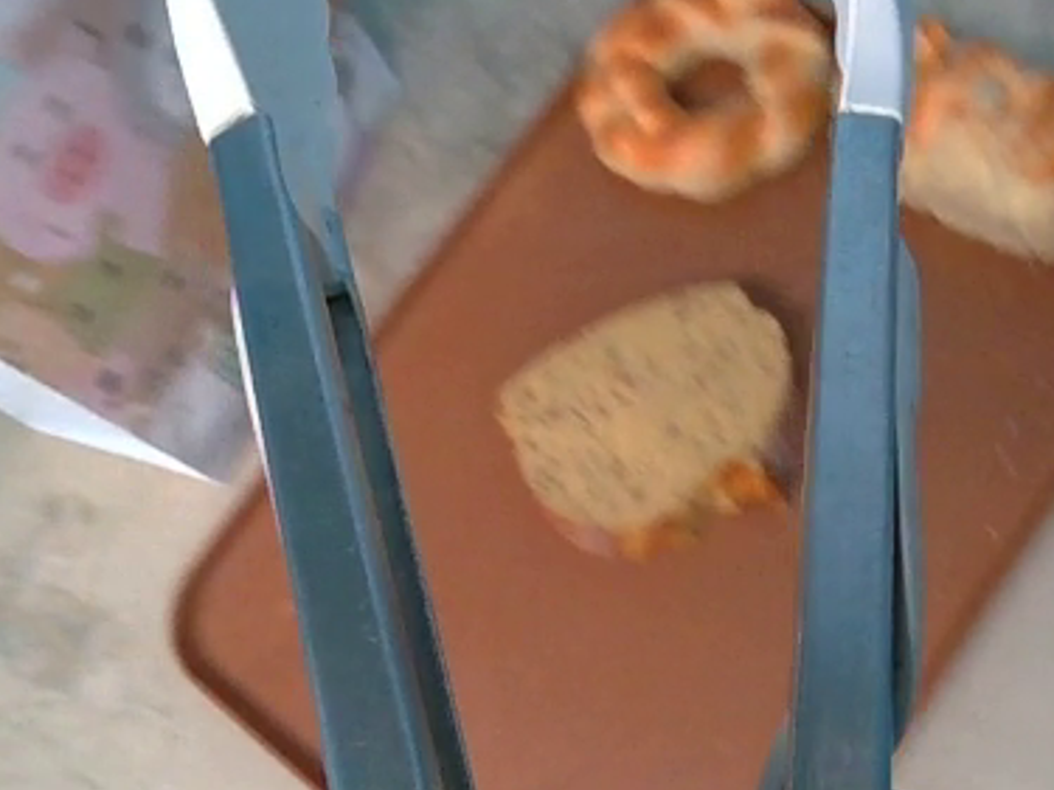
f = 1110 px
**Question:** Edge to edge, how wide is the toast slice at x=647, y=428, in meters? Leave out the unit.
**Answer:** 0.106

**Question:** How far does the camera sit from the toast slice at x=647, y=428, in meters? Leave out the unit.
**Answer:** 0.410

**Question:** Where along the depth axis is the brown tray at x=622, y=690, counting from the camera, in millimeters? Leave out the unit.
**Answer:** 406

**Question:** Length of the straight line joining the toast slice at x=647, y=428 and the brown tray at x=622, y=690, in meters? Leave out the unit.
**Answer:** 0.097

